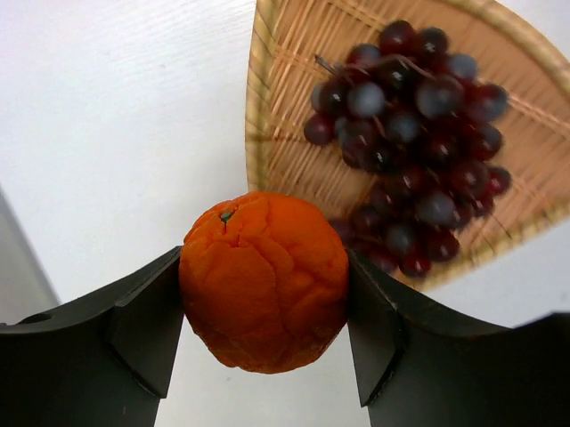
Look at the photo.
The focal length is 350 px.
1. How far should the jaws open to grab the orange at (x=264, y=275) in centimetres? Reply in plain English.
The orange at (x=264, y=275): about 5.6cm.
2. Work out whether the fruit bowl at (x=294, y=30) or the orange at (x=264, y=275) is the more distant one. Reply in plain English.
It would be the fruit bowl.
